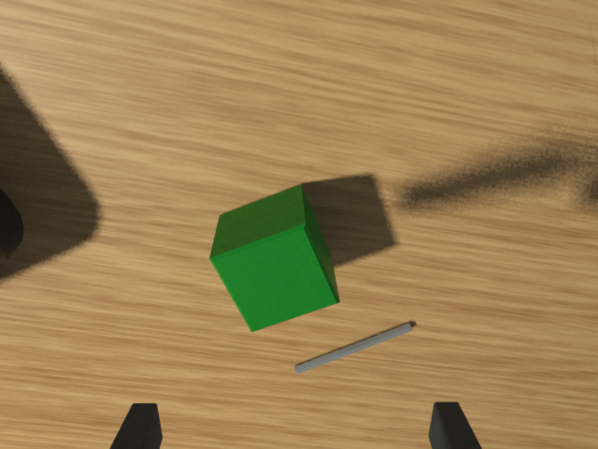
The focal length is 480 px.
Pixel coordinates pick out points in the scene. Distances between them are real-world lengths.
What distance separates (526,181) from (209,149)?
15.2 centimetres

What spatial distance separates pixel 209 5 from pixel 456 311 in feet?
0.653

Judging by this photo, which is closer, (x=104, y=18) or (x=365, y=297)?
(x=104, y=18)

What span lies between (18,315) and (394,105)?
0.729 feet

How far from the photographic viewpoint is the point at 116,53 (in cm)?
19.7

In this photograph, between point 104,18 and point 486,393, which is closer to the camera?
point 104,18

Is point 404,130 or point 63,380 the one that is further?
point 63,380

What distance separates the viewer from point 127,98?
0.206 meters

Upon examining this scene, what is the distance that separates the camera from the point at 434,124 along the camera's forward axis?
0.710ft

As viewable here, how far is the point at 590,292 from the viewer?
0.265m

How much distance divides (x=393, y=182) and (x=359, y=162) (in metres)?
0.020

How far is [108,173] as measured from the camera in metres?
0.221

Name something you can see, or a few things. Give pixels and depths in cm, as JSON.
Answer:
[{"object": "cube", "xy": [274, 259], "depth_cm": 19.6}]

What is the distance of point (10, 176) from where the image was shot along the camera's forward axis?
0.721ft

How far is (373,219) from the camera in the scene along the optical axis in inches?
9.36

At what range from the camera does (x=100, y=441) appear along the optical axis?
0.304 meters

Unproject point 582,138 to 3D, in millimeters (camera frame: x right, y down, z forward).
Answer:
(132, -40, 223)

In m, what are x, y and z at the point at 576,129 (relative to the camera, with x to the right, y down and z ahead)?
(0.128, -0.044, 0.220)
